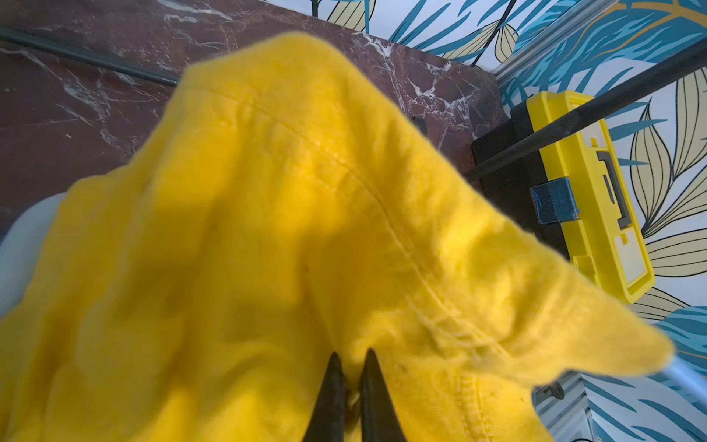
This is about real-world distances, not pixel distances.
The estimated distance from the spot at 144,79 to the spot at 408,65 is 451 mm.
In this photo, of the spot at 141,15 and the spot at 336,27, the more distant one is the spot at 336,27.
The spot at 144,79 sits 295 mm from the camera.
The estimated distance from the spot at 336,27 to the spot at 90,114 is 381 mm.
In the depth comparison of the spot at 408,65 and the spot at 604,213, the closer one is the spot at 604,213.
